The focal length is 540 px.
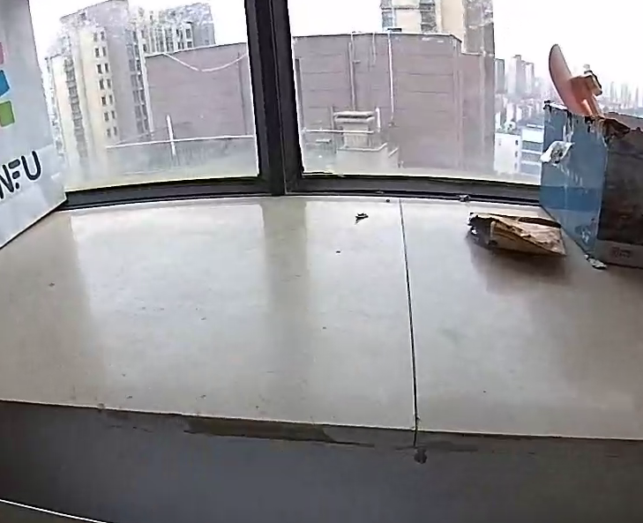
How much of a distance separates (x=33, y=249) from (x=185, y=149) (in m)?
0.309

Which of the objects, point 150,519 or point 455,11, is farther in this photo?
point 455,11

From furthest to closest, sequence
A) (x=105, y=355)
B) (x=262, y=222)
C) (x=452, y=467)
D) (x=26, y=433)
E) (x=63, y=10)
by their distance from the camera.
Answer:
(x=63, y=10), (x=262, y=222), (x=105, y=355), (x=26, y=433), (x=452, y=467)

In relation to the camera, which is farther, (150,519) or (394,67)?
(394,67)

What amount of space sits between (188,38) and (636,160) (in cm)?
65.4

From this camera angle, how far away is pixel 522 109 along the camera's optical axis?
2.578 ft

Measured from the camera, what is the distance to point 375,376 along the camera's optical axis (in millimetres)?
358

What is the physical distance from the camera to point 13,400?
334 mm

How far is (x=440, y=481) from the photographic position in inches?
12.20

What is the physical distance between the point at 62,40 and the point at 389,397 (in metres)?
0.823

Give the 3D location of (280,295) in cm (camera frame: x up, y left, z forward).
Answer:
(-3.1, 3.6, 48.2)

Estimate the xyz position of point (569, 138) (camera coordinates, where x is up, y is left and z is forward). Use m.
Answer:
(0.168, -0.310, 0.623)

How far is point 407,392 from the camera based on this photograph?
0.340 m

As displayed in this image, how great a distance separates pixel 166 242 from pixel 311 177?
291mm

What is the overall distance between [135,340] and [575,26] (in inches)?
30.20

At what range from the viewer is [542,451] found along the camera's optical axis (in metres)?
0.296

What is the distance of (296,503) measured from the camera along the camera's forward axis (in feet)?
1.076

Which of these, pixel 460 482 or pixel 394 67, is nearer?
pixel 460 482

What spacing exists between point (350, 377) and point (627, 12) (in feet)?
2.498

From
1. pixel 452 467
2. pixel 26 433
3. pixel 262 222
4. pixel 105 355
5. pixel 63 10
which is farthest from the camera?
pixel 63 10

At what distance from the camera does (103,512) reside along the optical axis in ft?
1.173

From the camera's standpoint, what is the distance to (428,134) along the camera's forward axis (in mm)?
821

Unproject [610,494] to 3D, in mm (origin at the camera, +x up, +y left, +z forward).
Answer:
(-139, -197, 298)
